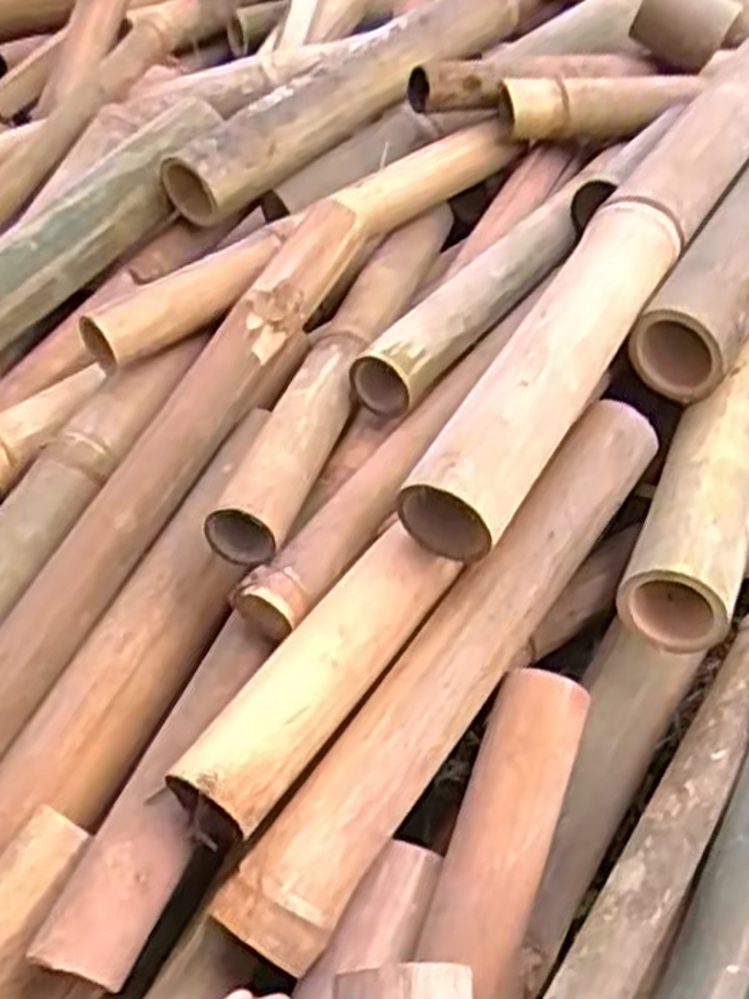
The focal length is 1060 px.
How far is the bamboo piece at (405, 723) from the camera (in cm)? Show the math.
Edges: (638, 414), (250, 949)
Real size: about 39.5 cm
Size in pixels = sqrt((638 - 250)^2 + (949 - 414)^2) = 661 px
Depth = focal length * real size / size in pixels = 1060 * 39.5 / 661 = 63.3 cm
